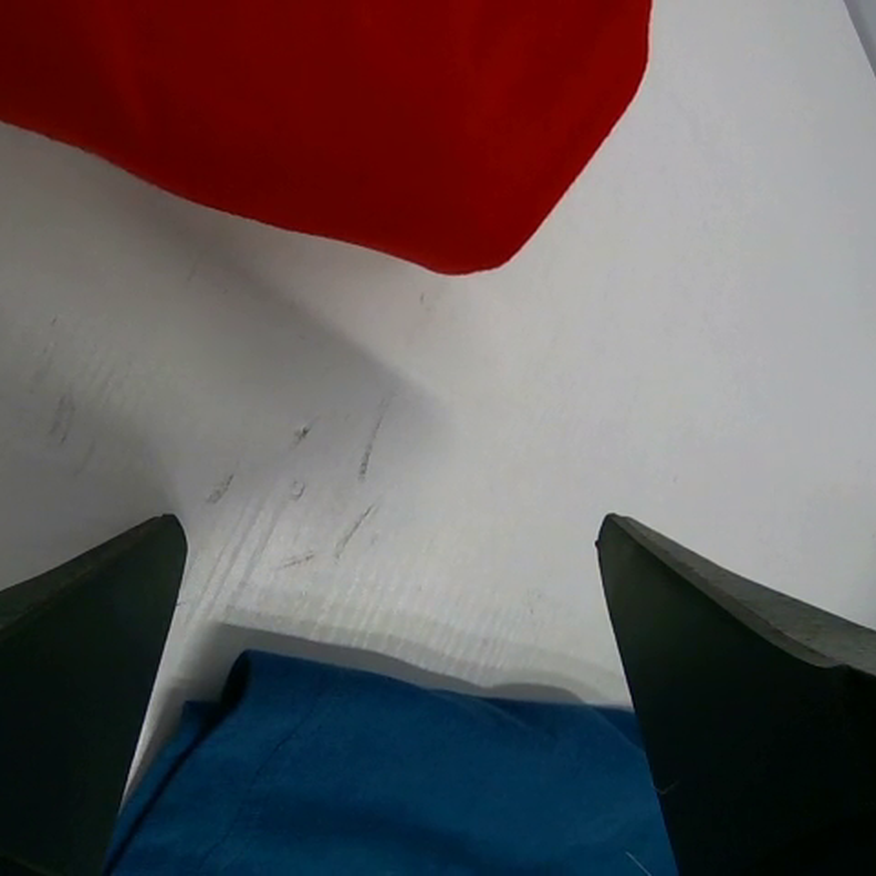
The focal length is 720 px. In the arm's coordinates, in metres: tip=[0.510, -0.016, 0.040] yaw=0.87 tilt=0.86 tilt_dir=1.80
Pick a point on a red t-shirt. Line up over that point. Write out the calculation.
Red t-shirt: pixel (281, 110)
Spot straight below the gripper: (320, 498)
Gap right in the image ≈ -0.028 m
Gap up in the image ≈ 0.076 m
Image right, in the arm's axes = (cos(yaw), sin(yaw)) = (cos(0.87), sin(0.87)) = (0.645, 0.764)
Image up, in the arm's axes = (-sin(yaw), cos(yaw)) = (-0.764, 0.645)
Move = gap right × image right + gap up × image up = -0.028 × (0.645, 0.764) + 0.076 × (-0.764, 0.645) = (-0.076, 0.028) m
Goal = tip + move = (0.510, -0.016) + (-0.076, 0.028) = (0.434, 0.012) m
Length of the move = √((-0.076)² + 0.028²) = 0.081 m
Already lined up (within 0.02 m)? 0.081 ≥ 0.02, so no
